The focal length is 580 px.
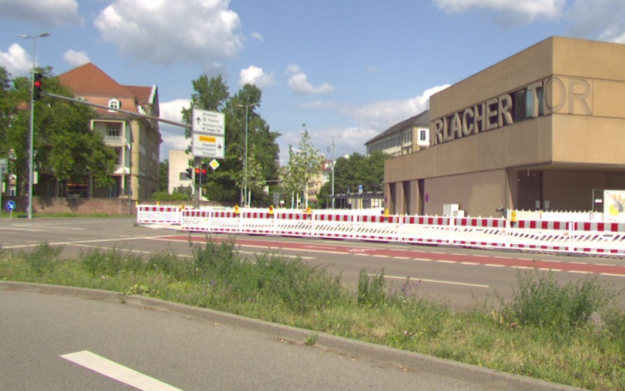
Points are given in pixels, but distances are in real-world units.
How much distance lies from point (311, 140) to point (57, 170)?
5559 centimetres

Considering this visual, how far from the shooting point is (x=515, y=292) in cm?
979

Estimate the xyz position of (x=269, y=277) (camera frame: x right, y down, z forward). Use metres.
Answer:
(-0.61, 1.20, 8.95)

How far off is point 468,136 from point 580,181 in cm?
588

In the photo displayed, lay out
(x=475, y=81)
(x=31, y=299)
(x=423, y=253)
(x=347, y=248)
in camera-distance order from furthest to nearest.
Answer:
(x=475, y=81) → (x=347, y=248) → (x=423, y=253) → (x=31, y=299)

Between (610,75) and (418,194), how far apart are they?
15718 millimetres

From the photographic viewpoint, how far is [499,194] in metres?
24.9

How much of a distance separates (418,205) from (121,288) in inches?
1106

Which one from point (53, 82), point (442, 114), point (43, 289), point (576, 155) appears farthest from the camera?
point (53, 82)

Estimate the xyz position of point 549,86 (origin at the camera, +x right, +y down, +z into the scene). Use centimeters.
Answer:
(893, -400, 2099)

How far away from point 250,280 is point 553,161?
1529cm

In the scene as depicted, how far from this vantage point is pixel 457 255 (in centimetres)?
1632

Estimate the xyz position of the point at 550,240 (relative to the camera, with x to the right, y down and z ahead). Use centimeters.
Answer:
(914, 170, 2147)

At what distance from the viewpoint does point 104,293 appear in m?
8.93

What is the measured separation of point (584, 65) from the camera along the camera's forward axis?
21.1 meters

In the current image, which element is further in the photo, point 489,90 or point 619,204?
point 489,90

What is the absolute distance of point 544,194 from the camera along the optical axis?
967 inches

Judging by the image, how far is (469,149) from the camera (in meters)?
28.0

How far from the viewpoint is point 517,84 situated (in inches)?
923

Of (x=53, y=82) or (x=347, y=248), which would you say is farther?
(x=53, y=82)

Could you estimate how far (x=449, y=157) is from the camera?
99.9 ft

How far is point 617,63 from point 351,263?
47.7ft

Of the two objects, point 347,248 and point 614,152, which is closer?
point 347,248
